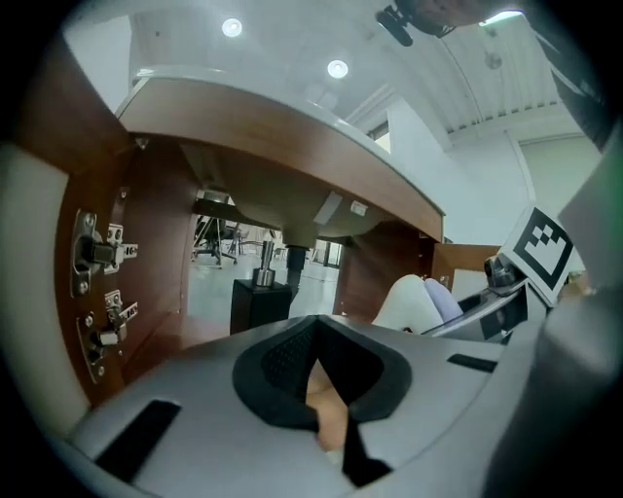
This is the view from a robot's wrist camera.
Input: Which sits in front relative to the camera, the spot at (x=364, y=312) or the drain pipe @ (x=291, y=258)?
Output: the drain pipe @ (x=291, y=258)
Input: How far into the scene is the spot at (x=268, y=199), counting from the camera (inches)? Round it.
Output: 9 in
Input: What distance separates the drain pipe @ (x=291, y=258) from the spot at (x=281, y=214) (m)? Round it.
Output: 0.10 m
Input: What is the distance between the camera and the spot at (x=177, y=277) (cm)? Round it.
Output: 29 cm
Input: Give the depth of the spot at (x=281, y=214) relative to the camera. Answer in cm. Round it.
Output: 25 cm
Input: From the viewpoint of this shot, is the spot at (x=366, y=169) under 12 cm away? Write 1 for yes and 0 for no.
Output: 0
